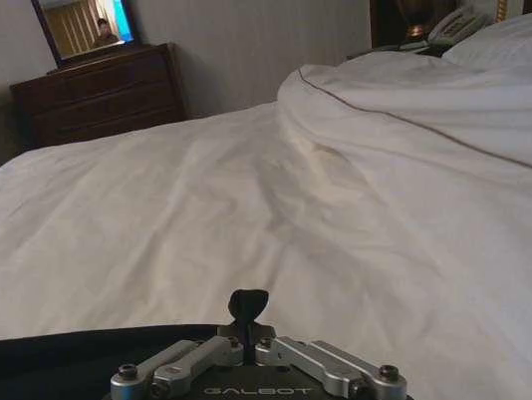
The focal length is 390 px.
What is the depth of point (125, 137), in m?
1.335
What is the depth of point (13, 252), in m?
0.697
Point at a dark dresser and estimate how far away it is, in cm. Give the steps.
Position in the image: (123, 92)
Edges: (21, 114), (177, 79)
Size in the image = sqrt((177 - 21)**2 + (114 - 79)**2) = 160 px
Real size ~ 114.8 cm
Depth = focal length * real size / size in the image = 390 * 114.8 / 160 = 279.8 cm
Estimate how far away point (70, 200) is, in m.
0.873
